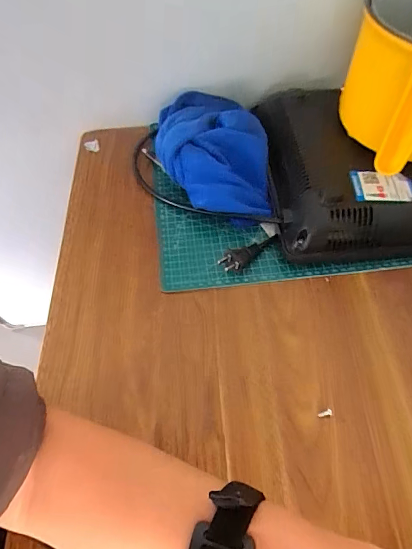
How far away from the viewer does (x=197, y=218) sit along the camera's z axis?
456mm

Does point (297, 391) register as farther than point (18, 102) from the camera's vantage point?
No

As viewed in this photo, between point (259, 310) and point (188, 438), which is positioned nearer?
point (188, 438)

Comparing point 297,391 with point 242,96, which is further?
point 242,96

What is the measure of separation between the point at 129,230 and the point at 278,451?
0.302 m

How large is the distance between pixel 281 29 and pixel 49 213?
0.541 meters

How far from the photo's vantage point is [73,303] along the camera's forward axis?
16.24 inches

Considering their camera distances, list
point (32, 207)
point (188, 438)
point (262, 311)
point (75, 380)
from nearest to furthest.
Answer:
point (188, 438) < point (75, 380) < point (262, 311) < point (32, 207)

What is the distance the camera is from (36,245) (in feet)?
2.657

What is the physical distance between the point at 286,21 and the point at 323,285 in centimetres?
25.5

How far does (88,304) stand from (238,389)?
0.599 ft

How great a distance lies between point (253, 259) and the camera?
42.4cm

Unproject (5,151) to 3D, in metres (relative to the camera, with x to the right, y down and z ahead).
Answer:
(-0.340, -0.209, 0.657)

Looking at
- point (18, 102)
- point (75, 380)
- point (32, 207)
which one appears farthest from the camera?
point (32, 207)

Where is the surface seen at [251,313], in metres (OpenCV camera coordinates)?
(0.047, 0.041, 0.392)

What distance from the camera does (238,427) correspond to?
0.332 meters

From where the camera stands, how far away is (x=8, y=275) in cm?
87.0

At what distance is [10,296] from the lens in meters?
0.890

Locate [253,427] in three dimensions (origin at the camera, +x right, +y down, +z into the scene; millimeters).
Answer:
(42, 135, 333)

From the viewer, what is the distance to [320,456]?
1.045 ft

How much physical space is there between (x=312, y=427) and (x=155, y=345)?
0.163 meters

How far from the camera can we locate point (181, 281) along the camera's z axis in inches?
16.44

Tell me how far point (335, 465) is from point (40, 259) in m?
0.725
